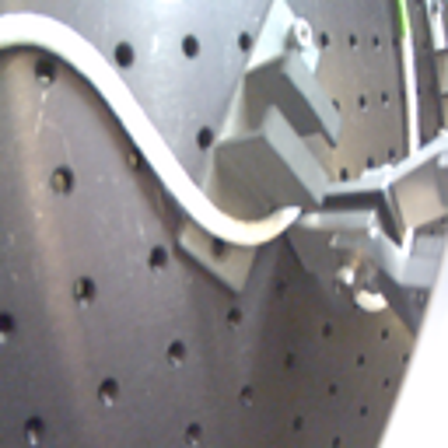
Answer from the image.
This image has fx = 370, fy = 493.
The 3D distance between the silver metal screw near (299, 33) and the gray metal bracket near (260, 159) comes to 2 inches.
